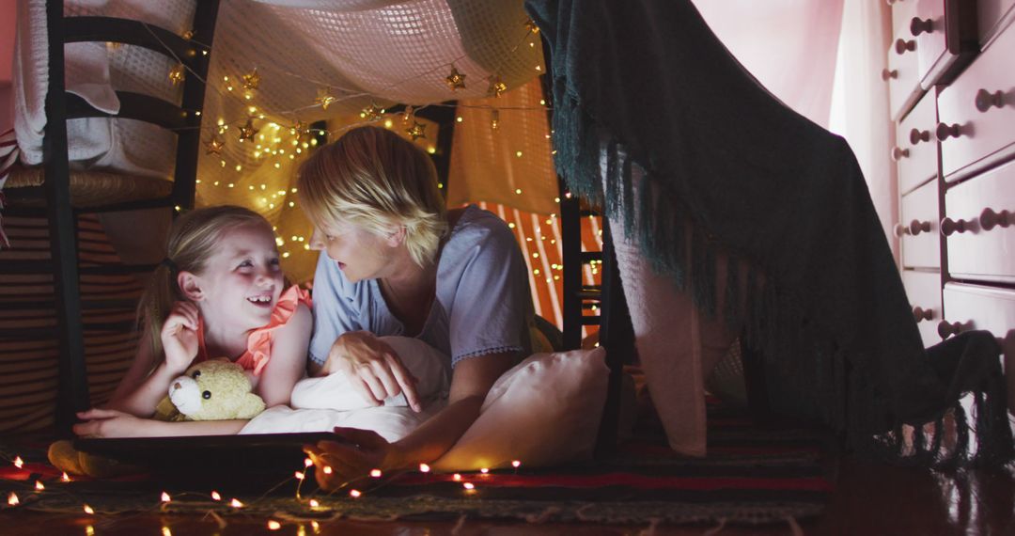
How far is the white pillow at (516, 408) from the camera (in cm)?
107.6
